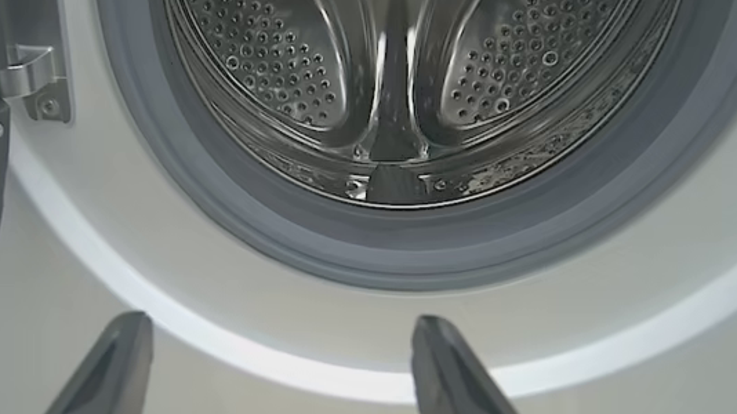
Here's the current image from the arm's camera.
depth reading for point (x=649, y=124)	36.8 cm
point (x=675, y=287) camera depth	40.5 cm
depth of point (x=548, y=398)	42.8 cm
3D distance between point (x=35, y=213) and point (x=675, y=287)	36.5 cm
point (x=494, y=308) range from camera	42.0 cm
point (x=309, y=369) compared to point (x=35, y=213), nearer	point (x=35, y=213)
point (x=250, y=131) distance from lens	39.4 cm
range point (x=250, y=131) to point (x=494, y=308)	17.9 cm
